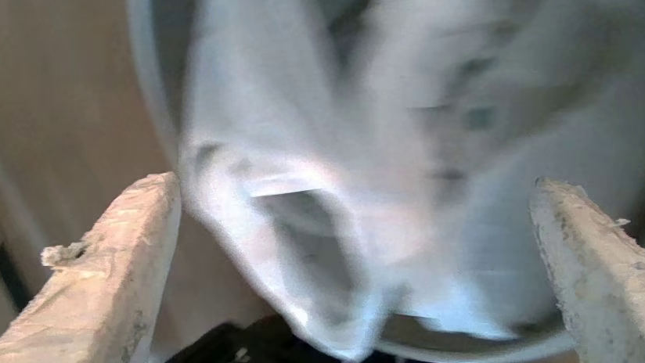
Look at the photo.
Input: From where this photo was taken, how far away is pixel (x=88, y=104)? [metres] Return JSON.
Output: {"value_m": 0.904}
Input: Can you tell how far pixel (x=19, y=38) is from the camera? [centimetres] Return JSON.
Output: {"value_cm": 96.9}
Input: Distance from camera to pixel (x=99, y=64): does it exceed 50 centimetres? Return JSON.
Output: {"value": true}
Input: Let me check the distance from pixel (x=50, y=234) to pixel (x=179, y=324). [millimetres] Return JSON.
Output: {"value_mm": 532}
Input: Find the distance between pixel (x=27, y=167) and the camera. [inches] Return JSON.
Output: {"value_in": 48.7}
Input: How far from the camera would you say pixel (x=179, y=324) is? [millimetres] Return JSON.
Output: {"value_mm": 1102}
